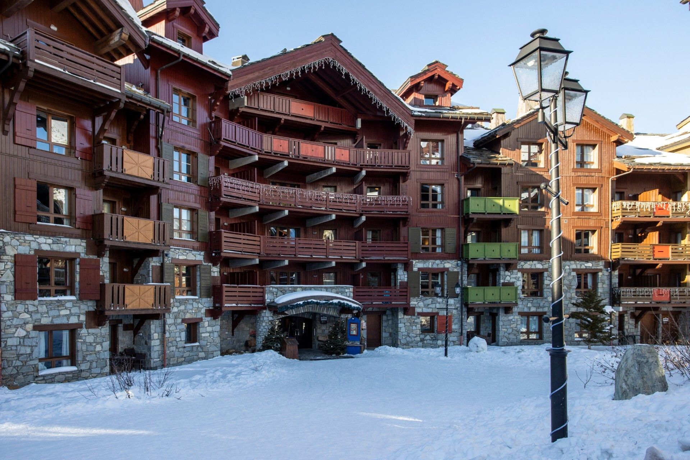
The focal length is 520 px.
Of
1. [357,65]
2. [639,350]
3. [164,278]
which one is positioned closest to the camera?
[639,350]

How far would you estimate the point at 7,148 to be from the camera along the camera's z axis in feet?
58.9

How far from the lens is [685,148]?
40.0m

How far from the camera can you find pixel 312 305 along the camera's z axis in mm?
28141

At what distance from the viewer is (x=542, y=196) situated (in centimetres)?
3528

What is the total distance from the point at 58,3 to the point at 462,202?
24247mm

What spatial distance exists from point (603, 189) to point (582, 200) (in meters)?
1.63

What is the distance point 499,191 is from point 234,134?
1805 centimetres

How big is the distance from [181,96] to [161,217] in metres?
6.35

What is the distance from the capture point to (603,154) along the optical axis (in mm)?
36312

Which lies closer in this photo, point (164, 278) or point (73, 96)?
point (73, 96)

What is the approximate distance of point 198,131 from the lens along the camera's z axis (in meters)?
26.1

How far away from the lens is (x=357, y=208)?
3170 centimetres

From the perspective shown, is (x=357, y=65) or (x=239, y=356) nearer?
(x=239, y=356)

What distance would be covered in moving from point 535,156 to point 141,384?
2898 centimetres

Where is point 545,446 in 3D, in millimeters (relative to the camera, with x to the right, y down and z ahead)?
(3199, 3457, 8320)

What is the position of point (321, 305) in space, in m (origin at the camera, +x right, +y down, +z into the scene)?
(-1.30, 4.13, 28.48)

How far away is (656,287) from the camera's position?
117 ft

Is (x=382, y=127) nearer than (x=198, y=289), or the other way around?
(x=198, y=289)

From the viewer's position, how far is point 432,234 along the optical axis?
34.2m

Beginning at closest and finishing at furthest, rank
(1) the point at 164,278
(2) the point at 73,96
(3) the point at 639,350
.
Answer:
(3) the point at 639,350, (2) the point at 73,96, (1) the point at 164,278

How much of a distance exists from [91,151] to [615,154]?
3300 cm

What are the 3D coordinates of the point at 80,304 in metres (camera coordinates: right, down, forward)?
(-10.01, 2.81, 19.75)
